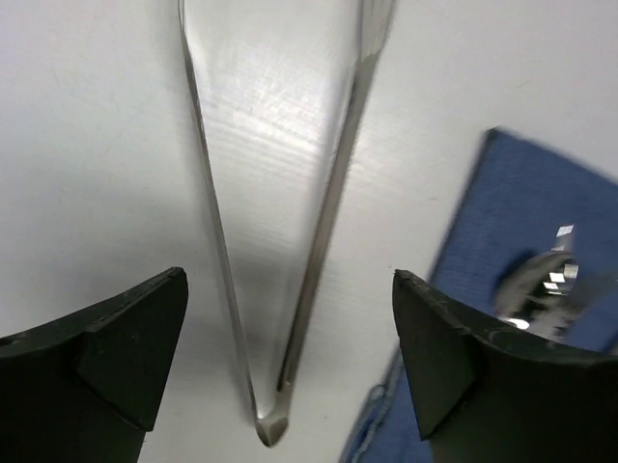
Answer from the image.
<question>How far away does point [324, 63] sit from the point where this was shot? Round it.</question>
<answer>Roughly 0.20m from the viewpoint.</answer>
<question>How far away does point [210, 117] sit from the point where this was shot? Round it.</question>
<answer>Roughly 0.20m from the viewpoint.</answer>
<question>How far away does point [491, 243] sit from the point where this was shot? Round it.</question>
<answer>Roughly 0.24m from the viewpoint.</answer>
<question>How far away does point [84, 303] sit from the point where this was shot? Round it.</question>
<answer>Roughly 0.20m from the viewpoint.</answer>
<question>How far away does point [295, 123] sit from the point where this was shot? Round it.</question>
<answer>Roughly 0.21m from the viewpoint.</answer>
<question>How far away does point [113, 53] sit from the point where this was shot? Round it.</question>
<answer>Roughly 0.18m from the viewpoint.</answer>
